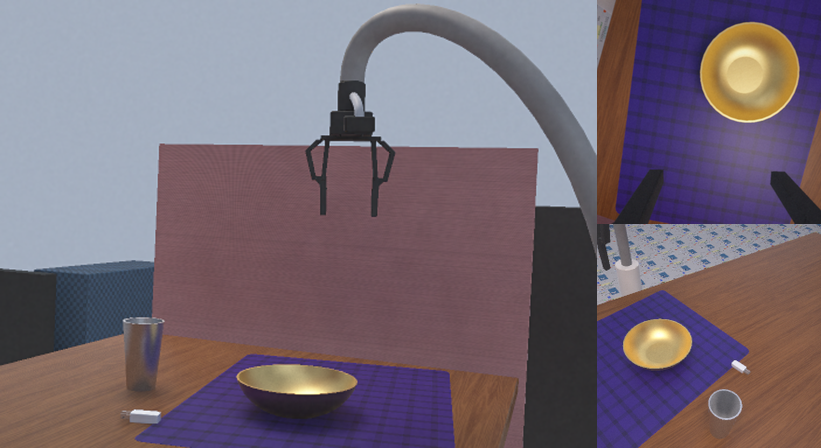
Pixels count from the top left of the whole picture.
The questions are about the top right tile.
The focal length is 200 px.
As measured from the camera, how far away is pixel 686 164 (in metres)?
0.445

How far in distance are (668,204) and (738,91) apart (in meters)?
0.305

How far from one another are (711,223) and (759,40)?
0.421 metres

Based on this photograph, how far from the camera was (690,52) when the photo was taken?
0.411 meters

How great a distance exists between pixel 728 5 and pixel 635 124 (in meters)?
0.316

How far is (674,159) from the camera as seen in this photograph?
0.443 m

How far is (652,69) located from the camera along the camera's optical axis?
0.415 m

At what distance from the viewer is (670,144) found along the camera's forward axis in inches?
17.26

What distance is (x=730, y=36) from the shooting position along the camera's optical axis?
14.85 inches

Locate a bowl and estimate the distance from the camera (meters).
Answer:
(749, 72), 0.413 meters

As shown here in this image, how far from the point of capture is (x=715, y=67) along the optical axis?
0.401 m

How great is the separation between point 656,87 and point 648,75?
0.098ft

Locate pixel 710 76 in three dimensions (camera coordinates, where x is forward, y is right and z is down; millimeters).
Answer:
(396, 2, -71)

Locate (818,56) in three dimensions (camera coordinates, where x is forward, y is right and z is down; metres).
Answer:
(0.414, 0.225, -0.115)

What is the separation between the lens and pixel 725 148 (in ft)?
1.445
